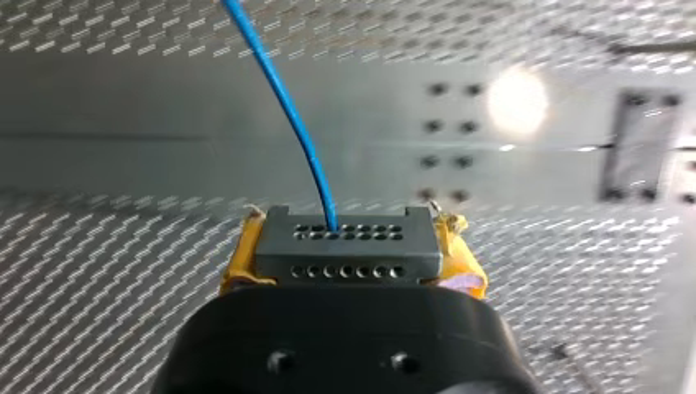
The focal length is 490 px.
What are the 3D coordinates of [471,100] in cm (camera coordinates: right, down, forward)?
(10.6, -9.6, 43.1)

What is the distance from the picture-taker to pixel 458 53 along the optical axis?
0.423 metres

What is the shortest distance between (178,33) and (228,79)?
2.21 inches

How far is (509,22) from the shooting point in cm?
41.8

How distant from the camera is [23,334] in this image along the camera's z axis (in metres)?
0.483

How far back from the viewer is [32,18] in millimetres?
405

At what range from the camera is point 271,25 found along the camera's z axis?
1.354 feet

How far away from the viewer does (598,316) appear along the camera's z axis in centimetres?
49.3

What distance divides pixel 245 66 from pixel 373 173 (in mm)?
141

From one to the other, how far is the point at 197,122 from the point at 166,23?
84mm

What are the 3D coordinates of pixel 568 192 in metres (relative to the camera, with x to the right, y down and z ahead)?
(0.199, -0.016, 0.451)

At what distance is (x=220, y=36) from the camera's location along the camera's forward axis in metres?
0.408

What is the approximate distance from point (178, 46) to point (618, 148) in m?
0.390

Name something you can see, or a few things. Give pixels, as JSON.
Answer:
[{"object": "connector", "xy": [345, 235]}]

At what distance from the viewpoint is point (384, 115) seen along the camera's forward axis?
17.01 inches
